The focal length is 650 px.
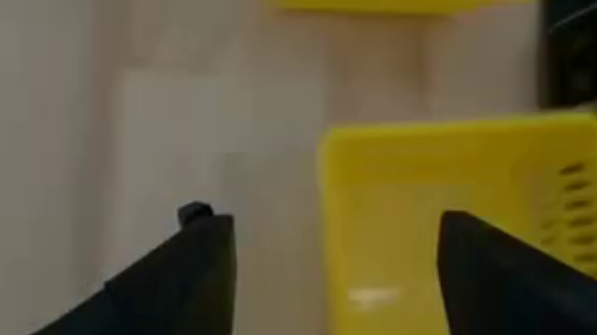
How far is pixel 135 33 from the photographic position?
298mm

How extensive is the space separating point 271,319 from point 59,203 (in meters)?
0.107

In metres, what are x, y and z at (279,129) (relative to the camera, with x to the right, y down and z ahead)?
(-0.009, -0.018, 0.305)

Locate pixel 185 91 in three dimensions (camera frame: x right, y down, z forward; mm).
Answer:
(-52, -35, 299)

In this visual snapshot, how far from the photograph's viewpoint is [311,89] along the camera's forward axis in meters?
0.310

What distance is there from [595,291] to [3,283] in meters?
0.256

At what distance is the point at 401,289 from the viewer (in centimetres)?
30.5

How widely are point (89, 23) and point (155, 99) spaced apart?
47 mm

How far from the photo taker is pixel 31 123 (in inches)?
11.19

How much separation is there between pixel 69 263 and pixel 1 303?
3.1 cm

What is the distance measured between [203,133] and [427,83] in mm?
114

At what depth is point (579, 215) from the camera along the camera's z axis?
0.285 meters

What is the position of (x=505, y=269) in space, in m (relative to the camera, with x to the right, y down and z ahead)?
(0.026, 0.013, 0.084)

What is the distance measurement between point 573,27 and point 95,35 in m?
0.221

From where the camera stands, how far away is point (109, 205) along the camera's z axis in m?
0.286

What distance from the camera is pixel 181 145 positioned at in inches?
11.63

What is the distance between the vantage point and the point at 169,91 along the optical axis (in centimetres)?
29.8

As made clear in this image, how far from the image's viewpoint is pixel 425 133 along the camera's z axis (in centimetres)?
26.4

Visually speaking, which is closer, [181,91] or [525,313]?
[525,313]

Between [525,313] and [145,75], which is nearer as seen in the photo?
[525,313]

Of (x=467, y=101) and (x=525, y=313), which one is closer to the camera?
(x=525, y=313)
